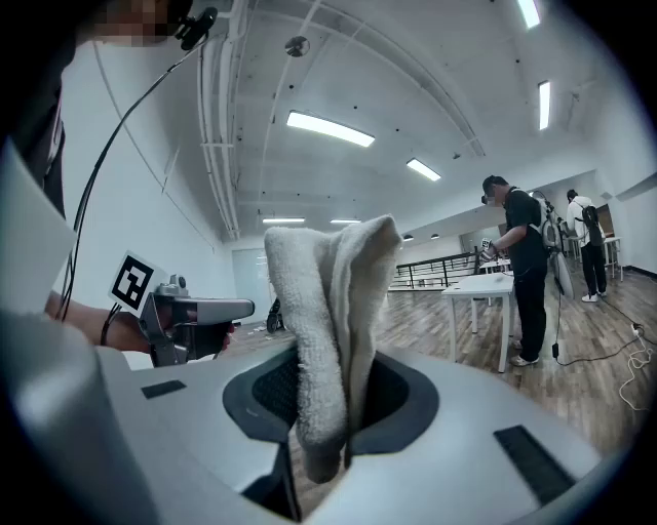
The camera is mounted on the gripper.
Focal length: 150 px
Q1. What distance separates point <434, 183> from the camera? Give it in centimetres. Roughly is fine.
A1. around 393 cm

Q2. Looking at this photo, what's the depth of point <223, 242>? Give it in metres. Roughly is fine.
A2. around 4.30 m

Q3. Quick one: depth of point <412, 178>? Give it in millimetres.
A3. around 4150 mm

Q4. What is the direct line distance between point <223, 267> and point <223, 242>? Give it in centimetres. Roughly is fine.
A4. around 90 cm

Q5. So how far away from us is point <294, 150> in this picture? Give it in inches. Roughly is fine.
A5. around 108 in

